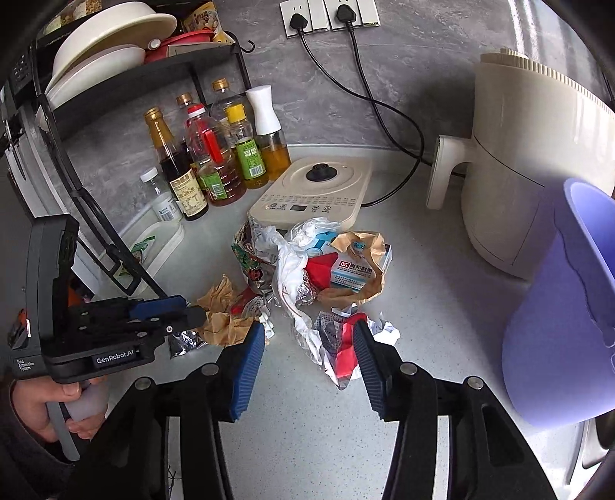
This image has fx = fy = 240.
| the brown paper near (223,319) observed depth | 8.0 inches |
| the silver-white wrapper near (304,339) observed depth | 6.4 inches |
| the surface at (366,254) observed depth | 8.2 inches |
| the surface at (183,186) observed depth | 15.4 inches |
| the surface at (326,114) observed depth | 16.0 inches |
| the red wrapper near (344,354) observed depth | 6.4 inches |
